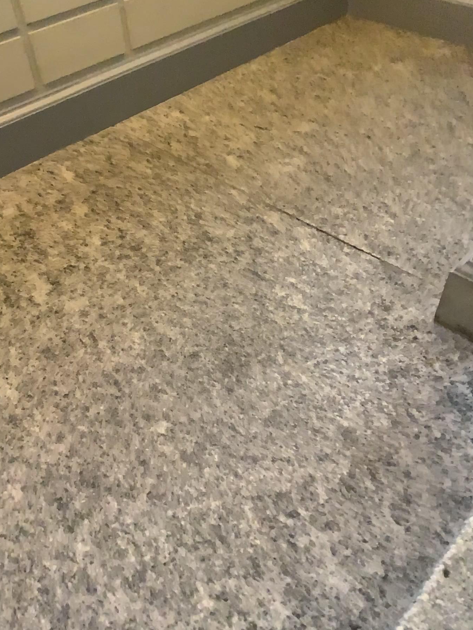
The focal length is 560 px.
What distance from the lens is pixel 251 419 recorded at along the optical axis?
6.11 feet

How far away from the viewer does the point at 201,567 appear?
60.9 inches

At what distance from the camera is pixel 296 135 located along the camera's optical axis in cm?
317

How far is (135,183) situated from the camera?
2873 mm

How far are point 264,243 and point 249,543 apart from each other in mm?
1335

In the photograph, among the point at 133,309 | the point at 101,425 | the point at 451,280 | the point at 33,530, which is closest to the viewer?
the point at 33,530

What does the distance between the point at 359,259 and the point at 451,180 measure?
797 millimetres

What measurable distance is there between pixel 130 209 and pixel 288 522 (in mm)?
1692

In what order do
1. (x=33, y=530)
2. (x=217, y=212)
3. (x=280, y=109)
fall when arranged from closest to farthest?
(x=33, y=530) < (x=217, y=212) < (x=280, y=109)

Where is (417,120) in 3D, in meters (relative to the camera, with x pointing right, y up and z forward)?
(1.06, 1.14, 3.26)

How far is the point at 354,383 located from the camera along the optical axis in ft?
6.42

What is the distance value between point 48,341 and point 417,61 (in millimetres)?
3185

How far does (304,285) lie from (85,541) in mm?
1259

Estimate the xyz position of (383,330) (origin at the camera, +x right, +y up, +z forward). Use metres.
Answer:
(0.56, -0.06, 2.12)

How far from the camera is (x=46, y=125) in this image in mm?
2975

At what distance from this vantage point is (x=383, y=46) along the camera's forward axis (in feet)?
13.2

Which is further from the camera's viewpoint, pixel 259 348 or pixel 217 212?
pixel 217 212

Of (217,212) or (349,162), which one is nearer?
(217,212)

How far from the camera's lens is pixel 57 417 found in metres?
1.90

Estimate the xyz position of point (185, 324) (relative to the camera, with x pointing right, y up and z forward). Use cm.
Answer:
(-20, -4, 217)

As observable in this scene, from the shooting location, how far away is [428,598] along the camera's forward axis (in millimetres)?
1350

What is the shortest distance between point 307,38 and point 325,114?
1186mm

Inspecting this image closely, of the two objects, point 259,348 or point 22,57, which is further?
point 22,57
